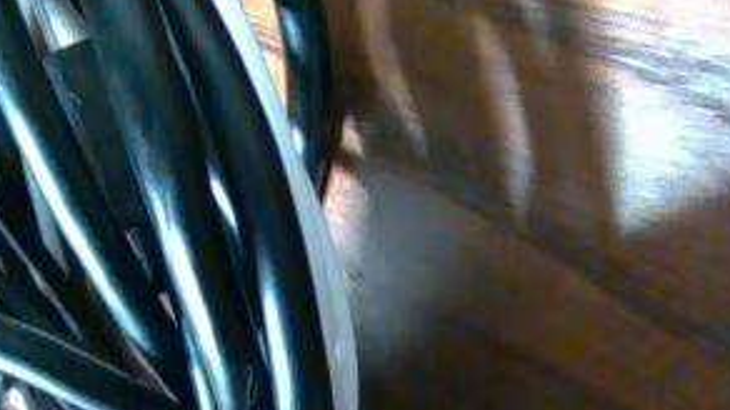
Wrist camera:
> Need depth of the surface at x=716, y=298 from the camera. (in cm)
Its depth is about 6.6 centimetres.
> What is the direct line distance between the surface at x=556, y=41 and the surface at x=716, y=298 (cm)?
Estimated: 2.4 centimetres.
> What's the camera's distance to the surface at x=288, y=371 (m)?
I'd estimate 0.072 metres.
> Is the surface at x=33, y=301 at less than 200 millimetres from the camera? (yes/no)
Yes.
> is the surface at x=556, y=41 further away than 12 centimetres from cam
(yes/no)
No.
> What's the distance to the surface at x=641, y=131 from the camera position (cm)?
It's 6.6 centimetres away.
